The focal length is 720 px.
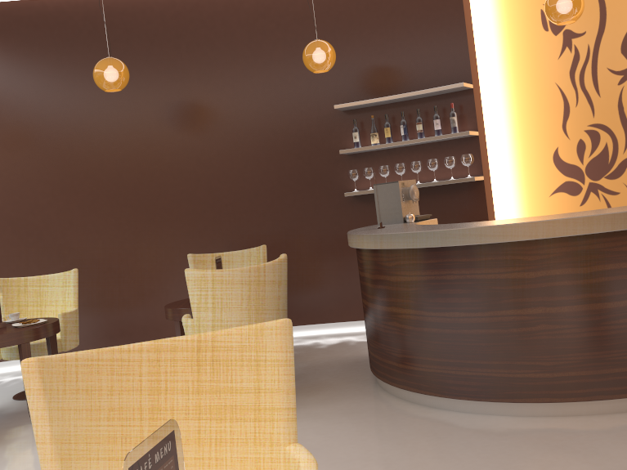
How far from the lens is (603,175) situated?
676 centimetres

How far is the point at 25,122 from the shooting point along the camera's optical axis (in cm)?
760

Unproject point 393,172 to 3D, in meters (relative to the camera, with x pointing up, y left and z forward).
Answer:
(0.62, -0.80, 7.17)

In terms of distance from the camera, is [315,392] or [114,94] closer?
[315,392]

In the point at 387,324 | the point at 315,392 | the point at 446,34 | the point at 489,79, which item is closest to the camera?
the point at 387,324

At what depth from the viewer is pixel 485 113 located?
7.51 m

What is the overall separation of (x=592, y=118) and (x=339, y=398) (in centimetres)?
377

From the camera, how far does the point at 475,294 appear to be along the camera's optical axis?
13.6 feet

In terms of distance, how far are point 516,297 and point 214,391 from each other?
233 centimetres

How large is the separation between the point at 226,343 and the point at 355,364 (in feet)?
12.8

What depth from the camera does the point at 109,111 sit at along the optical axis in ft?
25.0

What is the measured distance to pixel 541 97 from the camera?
7.08m

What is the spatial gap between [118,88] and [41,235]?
2257mm

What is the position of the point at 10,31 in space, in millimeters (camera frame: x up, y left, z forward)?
(2112, 3141, 7558)

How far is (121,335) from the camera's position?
773cm

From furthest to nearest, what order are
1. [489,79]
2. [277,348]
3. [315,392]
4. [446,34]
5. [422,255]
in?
[489,79] → [446,34] → [315,392] → [422,255] → [277,348]

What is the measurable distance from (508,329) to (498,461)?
2.67 ft

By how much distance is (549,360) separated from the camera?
399 centimetres

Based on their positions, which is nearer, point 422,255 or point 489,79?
point 422,255

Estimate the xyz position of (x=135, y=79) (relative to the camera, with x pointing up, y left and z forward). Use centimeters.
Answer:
(163, 187, 761)

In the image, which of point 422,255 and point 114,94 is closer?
point 422,255

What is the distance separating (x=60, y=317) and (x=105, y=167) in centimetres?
202

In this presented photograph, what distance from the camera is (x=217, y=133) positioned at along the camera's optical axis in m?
7.59
